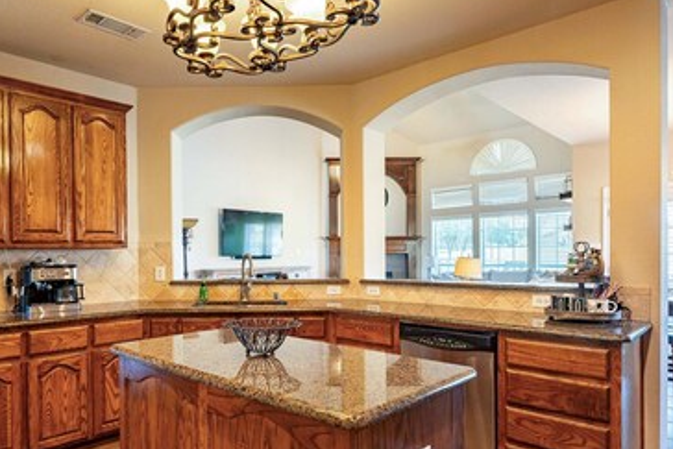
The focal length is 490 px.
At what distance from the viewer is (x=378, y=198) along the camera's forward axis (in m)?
4.20

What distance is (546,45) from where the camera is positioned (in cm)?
322

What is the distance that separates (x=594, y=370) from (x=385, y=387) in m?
1.47

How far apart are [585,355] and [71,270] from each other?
10.3 feet

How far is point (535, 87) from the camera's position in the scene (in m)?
4.70

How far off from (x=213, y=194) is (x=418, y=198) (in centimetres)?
370

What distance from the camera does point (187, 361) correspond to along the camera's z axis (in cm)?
159

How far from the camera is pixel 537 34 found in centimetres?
325

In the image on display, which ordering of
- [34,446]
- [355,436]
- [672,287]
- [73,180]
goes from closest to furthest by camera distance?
[355,436] → [34,446] → [73,180] → [672,287]

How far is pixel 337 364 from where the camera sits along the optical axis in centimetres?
162

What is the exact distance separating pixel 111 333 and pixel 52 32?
196cm

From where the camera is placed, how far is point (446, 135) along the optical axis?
29.7 feet

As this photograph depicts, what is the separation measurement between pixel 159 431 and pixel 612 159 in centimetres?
279

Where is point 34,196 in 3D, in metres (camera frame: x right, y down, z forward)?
(-1.99, -0.18, 3.03)

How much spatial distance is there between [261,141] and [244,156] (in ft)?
1.40

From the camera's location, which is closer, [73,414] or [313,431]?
[313,431]

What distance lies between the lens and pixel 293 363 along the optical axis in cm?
164

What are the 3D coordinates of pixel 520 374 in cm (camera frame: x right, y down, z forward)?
(93, 78, 255)

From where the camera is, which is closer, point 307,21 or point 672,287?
point 307,21

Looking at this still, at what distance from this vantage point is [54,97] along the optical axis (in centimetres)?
316

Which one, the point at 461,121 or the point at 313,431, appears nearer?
the point at 313,431

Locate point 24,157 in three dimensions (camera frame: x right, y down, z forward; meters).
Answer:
(-2.02, -0.43, 3.00)

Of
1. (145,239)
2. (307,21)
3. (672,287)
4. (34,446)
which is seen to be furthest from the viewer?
(672,287)
